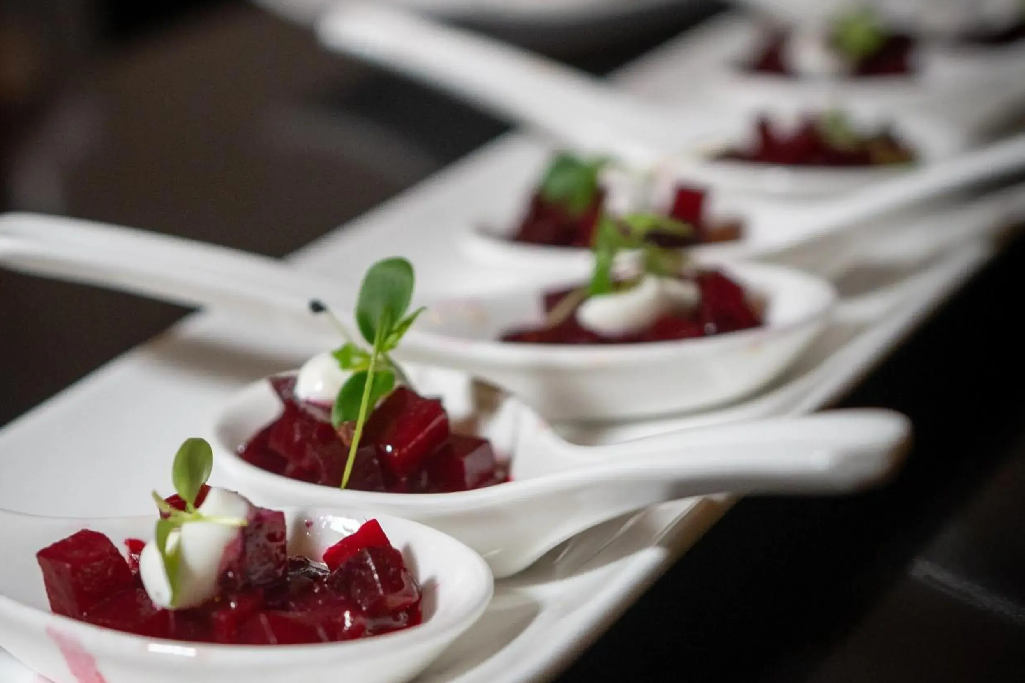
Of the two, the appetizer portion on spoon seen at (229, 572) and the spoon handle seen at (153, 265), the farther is the spoon handle.
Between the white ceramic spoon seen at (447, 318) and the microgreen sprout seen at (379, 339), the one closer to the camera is the microgreen sprout.
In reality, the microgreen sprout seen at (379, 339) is 0.5 in wide.
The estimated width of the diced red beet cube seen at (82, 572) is 0.4 in.
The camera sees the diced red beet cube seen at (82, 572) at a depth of 9.1 in.
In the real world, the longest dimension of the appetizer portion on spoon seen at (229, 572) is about 1.8 in.
